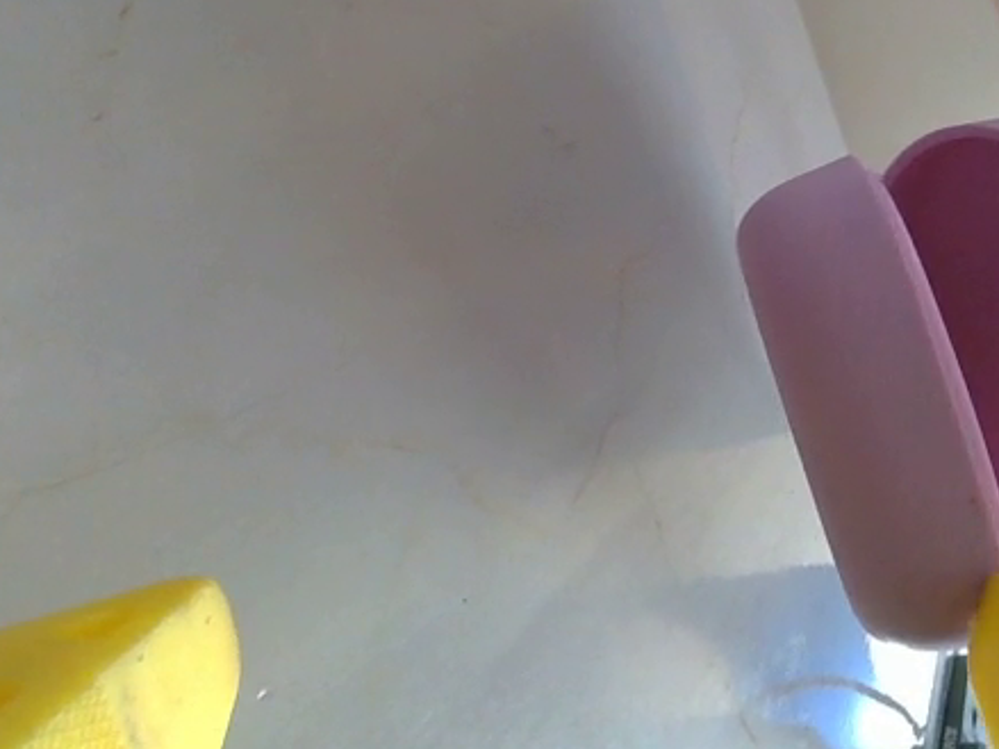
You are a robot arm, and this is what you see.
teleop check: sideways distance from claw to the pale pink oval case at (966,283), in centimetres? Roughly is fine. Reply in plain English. Compared with the fingertips, the pale pink oval case at (966,283) sits off to the side by 5 cm right.
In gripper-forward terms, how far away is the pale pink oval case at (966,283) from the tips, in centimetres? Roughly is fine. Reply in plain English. The axial distance from the jaws to the pale pink oval case at (966,283) is 3 cm.
